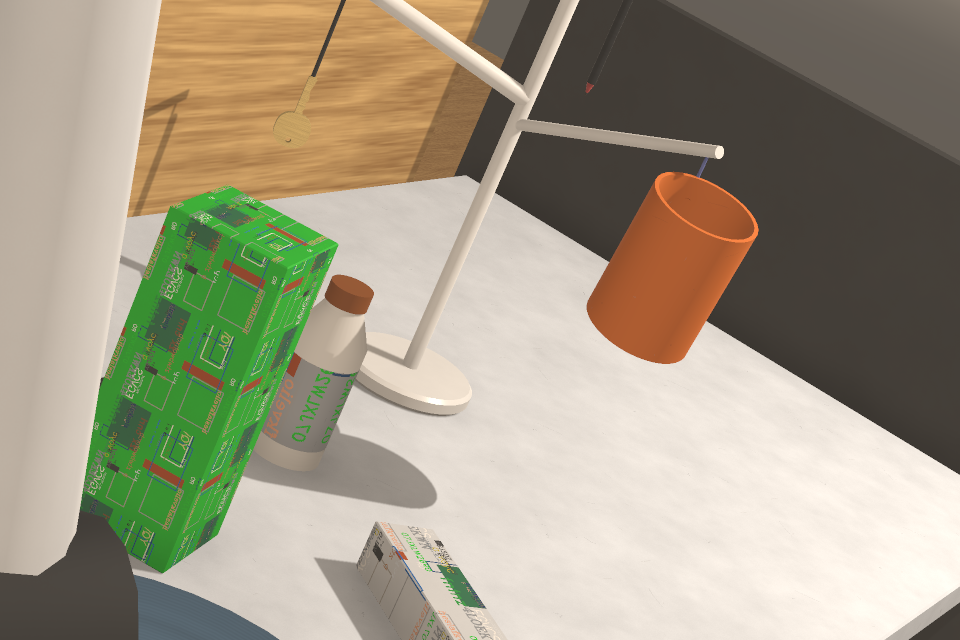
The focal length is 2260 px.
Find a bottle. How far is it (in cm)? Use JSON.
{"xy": [318, 378], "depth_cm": 148.1}
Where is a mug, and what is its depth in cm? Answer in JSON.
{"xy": [671, 267], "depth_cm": 146.3}
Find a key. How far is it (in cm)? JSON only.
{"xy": [295, 121], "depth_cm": 162.5}
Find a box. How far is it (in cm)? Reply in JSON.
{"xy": [199, 370], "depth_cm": 127.8}
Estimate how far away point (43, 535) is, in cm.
84.0
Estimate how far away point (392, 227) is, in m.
2.028
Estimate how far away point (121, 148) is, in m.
0.837
